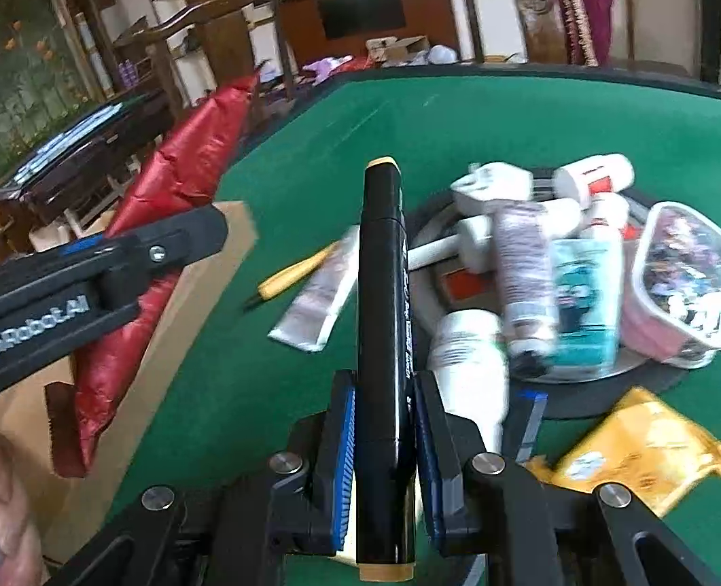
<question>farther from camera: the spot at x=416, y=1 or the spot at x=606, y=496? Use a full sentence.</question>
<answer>Of the spot at x=416, y=1 and the spot at x=606, y=496, the more remote from the camera is the spot at x=416, y=1.</answer>
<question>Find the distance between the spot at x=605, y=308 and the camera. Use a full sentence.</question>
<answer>The distance between the camera and the spot at x=605, y=308 comes out to 0.178 metres.</answer>
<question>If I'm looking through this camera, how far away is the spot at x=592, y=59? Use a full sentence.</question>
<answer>Looking through the camera, the spot at x=592, y=59 is about 0.890 metres away.</answer>
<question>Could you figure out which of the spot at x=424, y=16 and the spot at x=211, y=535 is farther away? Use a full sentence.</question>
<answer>Looking at the spot at x=424, y=16 and the spot at x=211, y=535, the one further back is the spot at x=424, y=16.</answer>
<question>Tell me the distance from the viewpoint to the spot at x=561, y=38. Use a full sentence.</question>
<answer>Looking through the camera, the spot at x=561, y=38 is about 0.873 metres away.</answer>
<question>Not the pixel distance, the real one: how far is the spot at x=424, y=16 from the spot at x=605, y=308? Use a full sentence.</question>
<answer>The real-world distance between the spot at x=424, y=16 and the spot at x=605, y=308 is approximately 2.238 metres.</answer>
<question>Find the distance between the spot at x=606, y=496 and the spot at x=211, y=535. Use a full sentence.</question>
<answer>The distance of the spot at x=606, y=496 from the spot at x=211, y=535 is about 0.072 metres.</answer>
